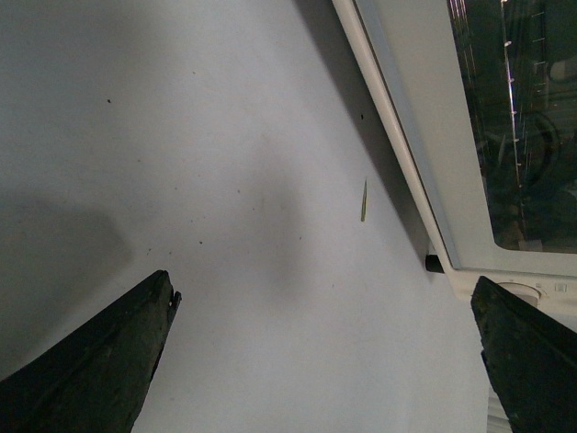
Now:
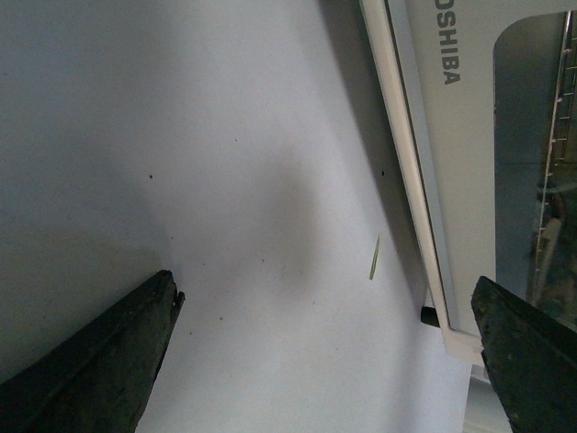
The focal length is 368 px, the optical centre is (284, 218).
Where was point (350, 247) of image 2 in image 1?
[335, 188]
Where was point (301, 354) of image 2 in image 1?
[295, 290]
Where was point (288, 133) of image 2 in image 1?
[249, 70]
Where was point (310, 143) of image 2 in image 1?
[275, 82]
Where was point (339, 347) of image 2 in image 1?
[336, 286]
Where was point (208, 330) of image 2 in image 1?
[189, 257]
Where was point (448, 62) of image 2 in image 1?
out of view
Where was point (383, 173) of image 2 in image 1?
[362, 116]
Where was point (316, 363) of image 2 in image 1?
[313, 300]
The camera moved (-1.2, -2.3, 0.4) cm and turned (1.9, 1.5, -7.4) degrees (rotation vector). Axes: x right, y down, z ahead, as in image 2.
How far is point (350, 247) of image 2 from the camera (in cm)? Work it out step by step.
Match in image 1: (335, 188)
Lens distortion: small
With the camera's turn undone = (335, 188) rotated by (-1.9, -1.5, 7.4) degrees = (328, 206)
Parallax in y = 206 - 247 = -41 px
Pixels from centre = 206 - 218 = -12 px
Depth = (focal length * move down - pixels from centre * move ahead) / parallax = (368 * (-2.3) - (-12) * 0.4) / (-41) = (-846.4 - (-4.8)) / (-41) = -841.6 / (-41) = 20.5 cm
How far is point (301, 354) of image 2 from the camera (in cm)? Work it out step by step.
Match in image 1: (295, 290)
Lens distortion: small
With the camera's turn undone = (295, 290) rotated by (-1.9, -1.5, 7.4) degrees = (275, 303)
Parallax in y = 303 - 354 = -51 px
Pixels from centre = 303 - 218 = 85 px
Depth = (focal length * move down - pixels from centre * move ahead) / parallax = (368 * (-2.3) - 85 * 0.4) / (-51) = (-846.4 - 34) / (-51) = -880.4 / (-51) = 17.3 cm
